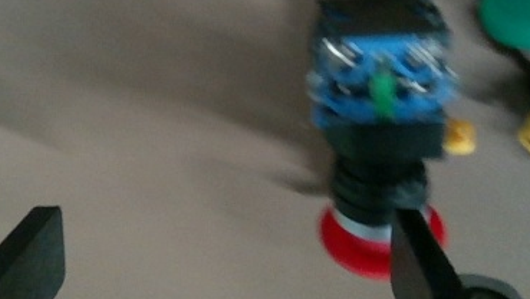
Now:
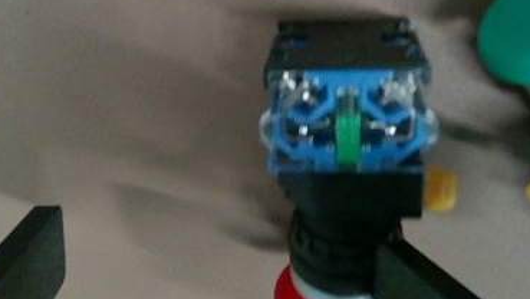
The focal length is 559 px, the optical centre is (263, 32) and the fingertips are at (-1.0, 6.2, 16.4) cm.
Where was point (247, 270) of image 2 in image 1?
[293, 212]
